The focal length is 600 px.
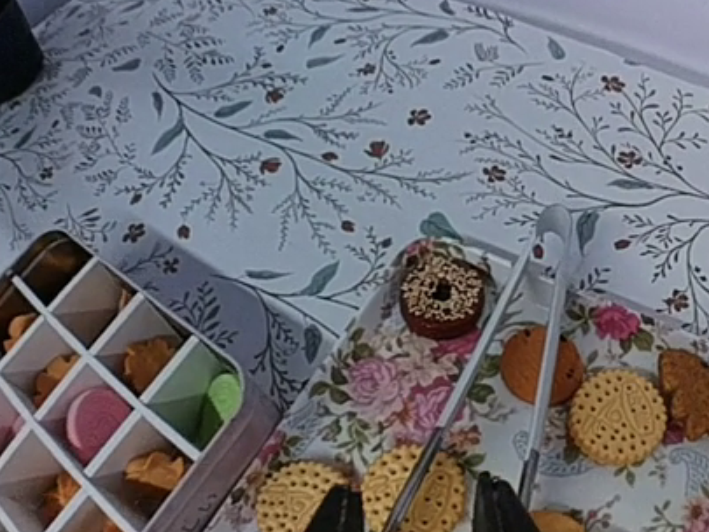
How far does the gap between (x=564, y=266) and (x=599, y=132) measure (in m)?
0.131

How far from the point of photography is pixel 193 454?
246 mm

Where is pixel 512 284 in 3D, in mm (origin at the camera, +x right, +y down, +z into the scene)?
(74, 9, 274)

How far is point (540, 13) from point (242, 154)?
27.9 cm

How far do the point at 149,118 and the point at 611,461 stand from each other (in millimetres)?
411

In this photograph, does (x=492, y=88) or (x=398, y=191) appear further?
(x=492, y=88)

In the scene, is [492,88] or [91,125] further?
[91,125]

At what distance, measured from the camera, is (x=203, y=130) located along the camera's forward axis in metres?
0.436

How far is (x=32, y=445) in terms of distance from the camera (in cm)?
26.5

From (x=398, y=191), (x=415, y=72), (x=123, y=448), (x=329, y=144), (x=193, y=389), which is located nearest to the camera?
(x=123, y=448)

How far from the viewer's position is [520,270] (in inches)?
11.10

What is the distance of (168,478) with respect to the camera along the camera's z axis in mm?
251

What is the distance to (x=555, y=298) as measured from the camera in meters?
0.284

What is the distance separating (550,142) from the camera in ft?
1.215

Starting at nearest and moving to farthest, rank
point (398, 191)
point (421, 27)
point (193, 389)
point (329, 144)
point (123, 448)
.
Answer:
point (123, 448) → point (193, 389) → point (398, 191) → point (329, 144) → point (421, 27)

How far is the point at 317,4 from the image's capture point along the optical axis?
1.671 feet

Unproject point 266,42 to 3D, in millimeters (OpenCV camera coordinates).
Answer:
(-78, -191, 487)

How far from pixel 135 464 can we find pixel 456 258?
0.195m

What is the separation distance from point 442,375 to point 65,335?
197 millimetres

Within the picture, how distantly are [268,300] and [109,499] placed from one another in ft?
0.482

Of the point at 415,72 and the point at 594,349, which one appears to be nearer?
the point at 594,349

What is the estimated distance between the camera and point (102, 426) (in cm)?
27.4

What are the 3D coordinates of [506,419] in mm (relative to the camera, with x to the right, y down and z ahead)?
(72, 75, 277)
